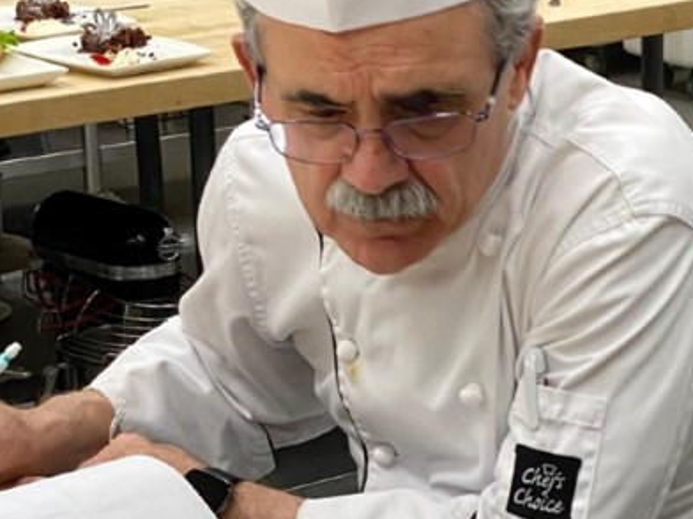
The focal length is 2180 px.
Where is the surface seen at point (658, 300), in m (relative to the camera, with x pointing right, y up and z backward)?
(0.27, -0.04, -1.86)

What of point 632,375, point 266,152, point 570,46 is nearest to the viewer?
point 632,375

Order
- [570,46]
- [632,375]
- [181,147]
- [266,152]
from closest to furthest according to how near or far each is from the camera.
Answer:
[632,375], [266,152], [570,46], [181,147]

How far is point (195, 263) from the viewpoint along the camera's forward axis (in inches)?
201

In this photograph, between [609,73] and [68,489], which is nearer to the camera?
[68,489]

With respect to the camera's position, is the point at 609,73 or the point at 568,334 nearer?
the point at 568,334

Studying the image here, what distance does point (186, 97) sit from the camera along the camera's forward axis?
12.1 feet

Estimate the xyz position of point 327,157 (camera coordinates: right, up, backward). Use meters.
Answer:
(-0.02, 0.09, -1.89)

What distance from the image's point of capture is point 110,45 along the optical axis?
12.4ft

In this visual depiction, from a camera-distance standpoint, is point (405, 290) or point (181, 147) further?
point (181, 147)

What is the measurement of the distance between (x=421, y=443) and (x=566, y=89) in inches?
14.3

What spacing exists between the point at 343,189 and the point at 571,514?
34 centimetres

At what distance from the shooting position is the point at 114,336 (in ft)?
14.7

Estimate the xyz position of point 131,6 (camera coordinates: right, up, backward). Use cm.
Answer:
(-41, 49, -423)

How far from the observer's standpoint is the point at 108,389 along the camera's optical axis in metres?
2.27

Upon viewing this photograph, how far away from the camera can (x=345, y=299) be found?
6.86 ft

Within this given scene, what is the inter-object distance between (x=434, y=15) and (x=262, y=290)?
469mm

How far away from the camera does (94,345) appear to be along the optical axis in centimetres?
449

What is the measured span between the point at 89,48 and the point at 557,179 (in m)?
2.00

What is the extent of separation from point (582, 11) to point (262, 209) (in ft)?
6.70

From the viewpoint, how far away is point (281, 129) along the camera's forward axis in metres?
1.92

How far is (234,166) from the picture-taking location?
86.7 inches

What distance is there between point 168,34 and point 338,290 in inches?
77.0
